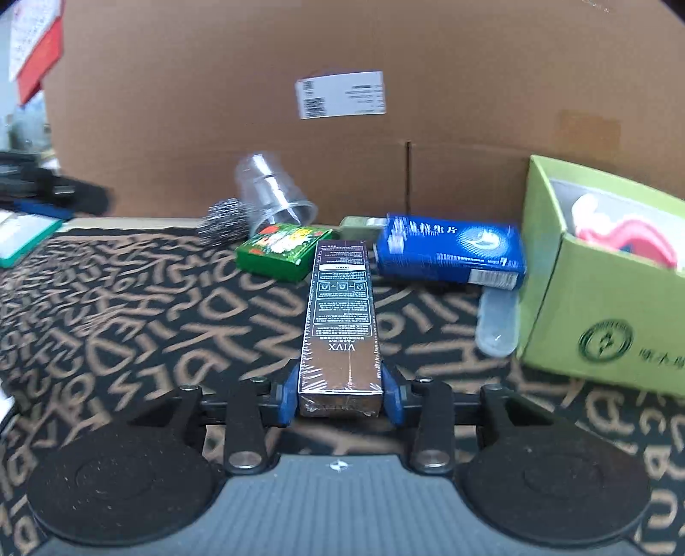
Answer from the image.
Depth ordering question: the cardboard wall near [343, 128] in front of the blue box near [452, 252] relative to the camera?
no

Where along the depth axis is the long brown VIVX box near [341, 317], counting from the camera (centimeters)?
15.1 centimeters

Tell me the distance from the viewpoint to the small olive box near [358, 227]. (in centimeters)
28.3 centimeters

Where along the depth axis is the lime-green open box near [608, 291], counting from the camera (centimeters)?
11.7 centimeters

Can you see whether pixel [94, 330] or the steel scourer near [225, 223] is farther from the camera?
the steel scourer near [225, 223]

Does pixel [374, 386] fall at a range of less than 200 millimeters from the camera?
yes

